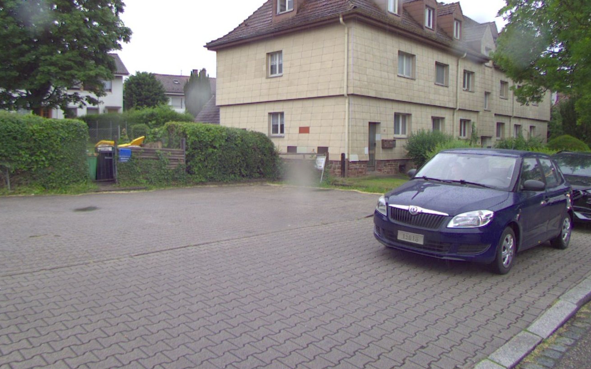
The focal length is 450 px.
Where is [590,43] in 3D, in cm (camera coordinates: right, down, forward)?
(759, -356, 1251)

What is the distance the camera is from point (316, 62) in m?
18.4

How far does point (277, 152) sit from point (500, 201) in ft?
43.5

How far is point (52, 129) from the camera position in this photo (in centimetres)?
1157

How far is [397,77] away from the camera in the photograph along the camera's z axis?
20.0 m

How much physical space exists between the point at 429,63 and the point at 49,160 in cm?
1747

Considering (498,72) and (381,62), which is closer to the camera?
(381,62)

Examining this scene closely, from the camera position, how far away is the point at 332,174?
18435 millimetres

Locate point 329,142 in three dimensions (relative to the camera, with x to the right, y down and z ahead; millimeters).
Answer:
(1354, -1660, 18491)

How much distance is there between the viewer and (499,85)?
1158 inches

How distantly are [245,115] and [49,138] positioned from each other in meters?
11.1

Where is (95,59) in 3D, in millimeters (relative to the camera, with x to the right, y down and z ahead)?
(-12526, -7542, 26477)

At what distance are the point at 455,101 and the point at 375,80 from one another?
7.87m

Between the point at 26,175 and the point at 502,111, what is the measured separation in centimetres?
2798

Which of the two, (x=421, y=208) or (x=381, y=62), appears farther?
(x=381, y=62)

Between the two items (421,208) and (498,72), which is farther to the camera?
(498,72)

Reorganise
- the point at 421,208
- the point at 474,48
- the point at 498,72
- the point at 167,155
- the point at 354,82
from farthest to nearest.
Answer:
the point at 498,72
the point at 474,48
the point at 354,82
the point at 167,155
the point at 421,208

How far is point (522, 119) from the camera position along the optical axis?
33.8 meters

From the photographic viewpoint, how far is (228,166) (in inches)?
648

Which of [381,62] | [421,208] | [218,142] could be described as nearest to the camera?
[421,208]

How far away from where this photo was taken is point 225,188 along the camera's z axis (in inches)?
578

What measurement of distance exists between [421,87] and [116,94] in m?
30.8

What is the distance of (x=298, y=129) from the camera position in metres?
19.5
